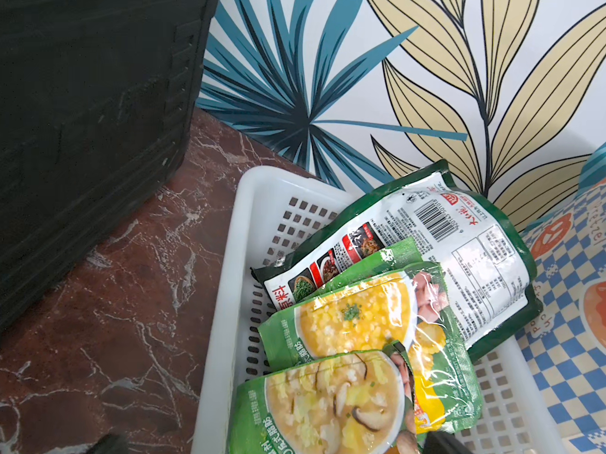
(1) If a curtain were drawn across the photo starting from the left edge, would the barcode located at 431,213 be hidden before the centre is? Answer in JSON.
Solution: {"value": "no"}
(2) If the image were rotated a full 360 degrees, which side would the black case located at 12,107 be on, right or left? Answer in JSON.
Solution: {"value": "left"}
